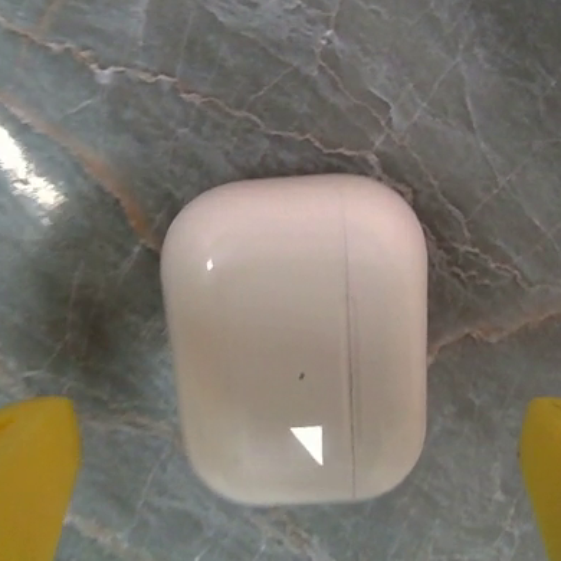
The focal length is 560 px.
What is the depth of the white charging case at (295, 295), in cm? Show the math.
Actual size: about 5.7 cm
Edge pixels: (288, 179), (309, 502)
Apparent size = sqrt((309 - 288)^2 + (502 - 179)^2) = 324 px
Depth = focal length * actual size / apparent size = 560 * 5.7 / 324 = 9.9 cm
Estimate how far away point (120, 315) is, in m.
0.108
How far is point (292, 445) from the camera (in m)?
0.097
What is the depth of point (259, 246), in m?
0.090
